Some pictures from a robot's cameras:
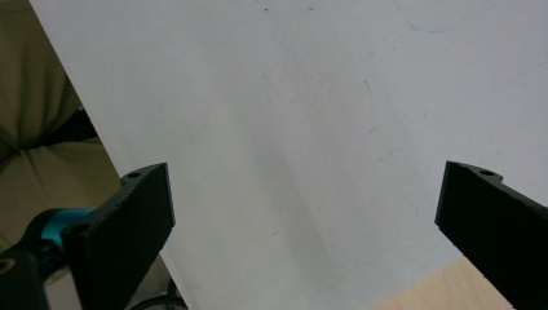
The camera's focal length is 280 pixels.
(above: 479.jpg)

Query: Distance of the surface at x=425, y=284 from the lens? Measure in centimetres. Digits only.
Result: 25.6
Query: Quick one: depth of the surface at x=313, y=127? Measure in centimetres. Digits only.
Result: 25.7
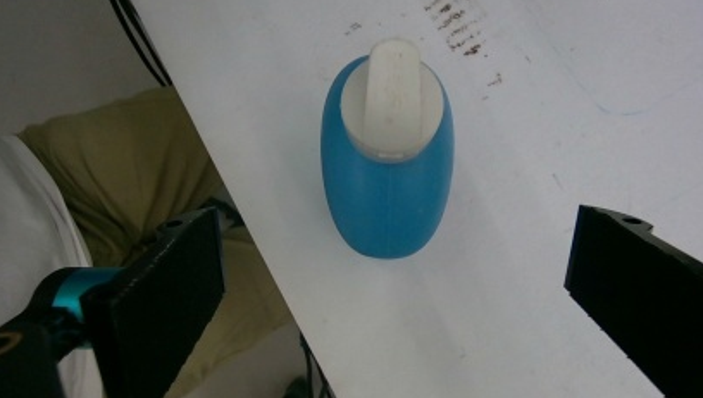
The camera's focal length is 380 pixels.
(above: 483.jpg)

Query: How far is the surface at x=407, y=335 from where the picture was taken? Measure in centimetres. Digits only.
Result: 29.0
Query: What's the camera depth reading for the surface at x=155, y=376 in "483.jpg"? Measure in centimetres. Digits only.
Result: 7.0
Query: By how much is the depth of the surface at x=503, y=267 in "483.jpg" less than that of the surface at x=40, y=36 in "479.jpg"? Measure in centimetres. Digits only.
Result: 8.8
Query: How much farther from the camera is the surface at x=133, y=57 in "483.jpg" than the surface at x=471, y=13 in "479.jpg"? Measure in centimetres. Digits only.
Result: 80.1
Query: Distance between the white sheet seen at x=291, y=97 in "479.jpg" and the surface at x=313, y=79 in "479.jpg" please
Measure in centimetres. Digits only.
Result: 2.7
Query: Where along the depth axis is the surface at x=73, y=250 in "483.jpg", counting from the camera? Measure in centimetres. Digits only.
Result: 38.2
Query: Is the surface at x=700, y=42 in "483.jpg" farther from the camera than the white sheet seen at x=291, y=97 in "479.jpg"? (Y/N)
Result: Y
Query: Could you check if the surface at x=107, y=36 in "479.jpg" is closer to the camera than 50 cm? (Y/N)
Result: Y
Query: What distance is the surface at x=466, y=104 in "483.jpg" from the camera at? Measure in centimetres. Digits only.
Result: 31.3
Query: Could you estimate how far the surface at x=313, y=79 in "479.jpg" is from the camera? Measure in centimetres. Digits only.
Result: 25.9
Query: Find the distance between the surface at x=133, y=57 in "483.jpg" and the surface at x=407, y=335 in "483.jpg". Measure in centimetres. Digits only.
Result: 114.5
